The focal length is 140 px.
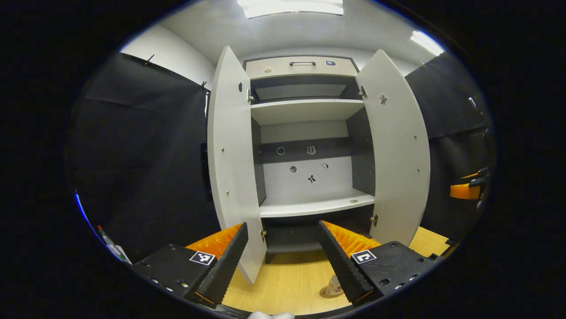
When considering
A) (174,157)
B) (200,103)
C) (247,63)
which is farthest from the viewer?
(200,103)

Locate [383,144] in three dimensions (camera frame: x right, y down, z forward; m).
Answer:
(0.330, -0.067, 0.401)

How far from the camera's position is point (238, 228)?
13.7cm

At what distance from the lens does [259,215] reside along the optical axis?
0.45 m

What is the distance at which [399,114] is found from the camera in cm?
28.5

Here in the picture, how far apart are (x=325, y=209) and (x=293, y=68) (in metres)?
0.62

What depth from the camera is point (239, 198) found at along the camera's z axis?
301mm

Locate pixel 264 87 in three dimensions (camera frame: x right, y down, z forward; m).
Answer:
(-0.093, -0.371, 0.544)

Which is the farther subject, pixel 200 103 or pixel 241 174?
pixel 200 103

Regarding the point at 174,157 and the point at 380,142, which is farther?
the point at 174,157

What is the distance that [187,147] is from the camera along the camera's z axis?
0.82 meters

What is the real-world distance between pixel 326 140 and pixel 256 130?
0.35 metres

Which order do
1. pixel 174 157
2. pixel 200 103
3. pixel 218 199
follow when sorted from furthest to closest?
pixel 200 103
pixel 174 157
pixel 218 199

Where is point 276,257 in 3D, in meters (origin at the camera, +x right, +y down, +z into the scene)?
(-0.049, 0.536, 0.562)

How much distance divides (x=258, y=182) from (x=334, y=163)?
16.20 inches

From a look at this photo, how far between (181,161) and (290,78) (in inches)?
33.17

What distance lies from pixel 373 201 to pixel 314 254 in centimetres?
41.9

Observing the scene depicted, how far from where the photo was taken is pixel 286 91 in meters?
0.61

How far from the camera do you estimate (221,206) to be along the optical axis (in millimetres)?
212

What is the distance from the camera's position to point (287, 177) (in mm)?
725

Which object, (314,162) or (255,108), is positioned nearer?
(255,108)

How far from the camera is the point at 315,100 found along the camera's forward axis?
462mm

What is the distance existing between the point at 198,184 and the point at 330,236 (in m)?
1.05
